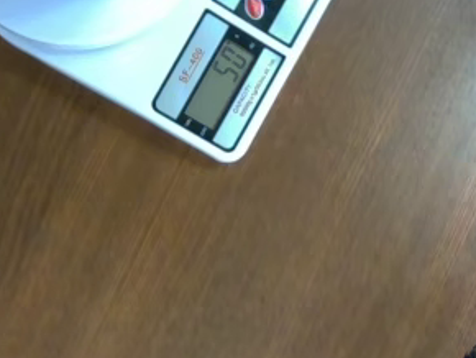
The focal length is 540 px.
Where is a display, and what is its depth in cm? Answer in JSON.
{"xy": [232, 64], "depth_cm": 31.8}
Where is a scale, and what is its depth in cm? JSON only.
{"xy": [184, 40], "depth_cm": 31.4}
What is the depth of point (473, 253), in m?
0.33
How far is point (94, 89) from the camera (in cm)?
31.1
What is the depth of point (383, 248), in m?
0.33
